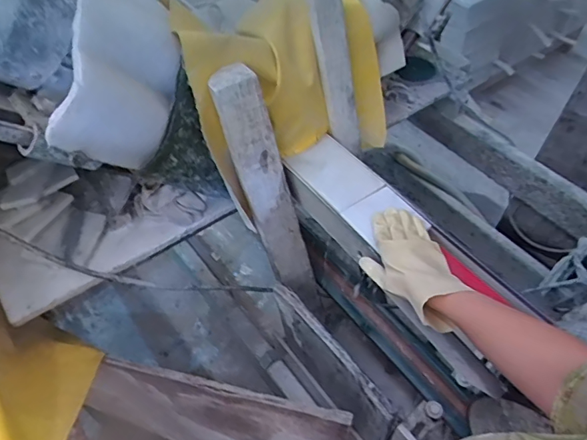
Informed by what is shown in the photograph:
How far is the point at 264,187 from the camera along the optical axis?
0.73 meters

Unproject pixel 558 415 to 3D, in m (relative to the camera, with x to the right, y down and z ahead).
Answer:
(0.221, 0.163, 0.374)

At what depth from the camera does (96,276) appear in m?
0.70

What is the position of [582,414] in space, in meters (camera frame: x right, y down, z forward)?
(0.219, 0.147, 0.339)

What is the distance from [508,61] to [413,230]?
197.4cm

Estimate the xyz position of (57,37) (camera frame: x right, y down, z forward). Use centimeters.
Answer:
(-26.0, -20.1, 50.8)

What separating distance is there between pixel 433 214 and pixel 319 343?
946 millimetres

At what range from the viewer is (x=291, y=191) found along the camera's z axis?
781 millimetres

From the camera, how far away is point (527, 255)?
4.624 feet

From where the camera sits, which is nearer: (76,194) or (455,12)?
(76,194)

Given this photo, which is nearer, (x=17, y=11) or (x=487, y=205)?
(x=17, y=11)

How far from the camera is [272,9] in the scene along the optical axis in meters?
0.67

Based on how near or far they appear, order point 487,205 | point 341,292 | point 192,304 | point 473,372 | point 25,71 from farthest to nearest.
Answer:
point 487,205 > point 192,304 > point 341,292 > point 473,372 > point 25,71

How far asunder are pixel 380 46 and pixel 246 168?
33.2cm

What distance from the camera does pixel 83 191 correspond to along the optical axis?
80.9 cm

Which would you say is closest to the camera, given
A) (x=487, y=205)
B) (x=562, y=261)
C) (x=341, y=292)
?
(x=341, y=292)

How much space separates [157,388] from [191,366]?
2.007ft

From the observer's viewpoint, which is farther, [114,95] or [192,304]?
[192,304]

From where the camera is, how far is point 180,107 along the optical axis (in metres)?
0.63

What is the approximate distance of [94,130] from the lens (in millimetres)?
529

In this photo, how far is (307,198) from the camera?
76.6 centimetres

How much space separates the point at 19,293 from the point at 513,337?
2.226ft

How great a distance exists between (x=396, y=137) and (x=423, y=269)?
1495mm
